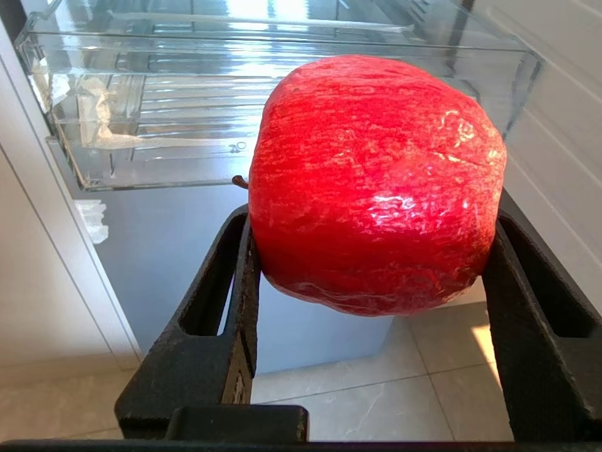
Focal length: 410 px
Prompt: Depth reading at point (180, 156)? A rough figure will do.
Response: Approximately 0.40 m

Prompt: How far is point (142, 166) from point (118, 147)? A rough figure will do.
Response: Approximately 0.03 m

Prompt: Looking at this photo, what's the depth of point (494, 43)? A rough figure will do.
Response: Approximately 0.41 m

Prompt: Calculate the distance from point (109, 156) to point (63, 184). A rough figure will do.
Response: Approximately 0.37 m

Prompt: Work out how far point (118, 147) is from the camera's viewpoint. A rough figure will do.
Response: Approximately 0.38 m

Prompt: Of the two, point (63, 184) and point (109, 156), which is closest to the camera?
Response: Point (109, 156)

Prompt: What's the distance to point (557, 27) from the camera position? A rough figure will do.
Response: Approximately 0.35 m

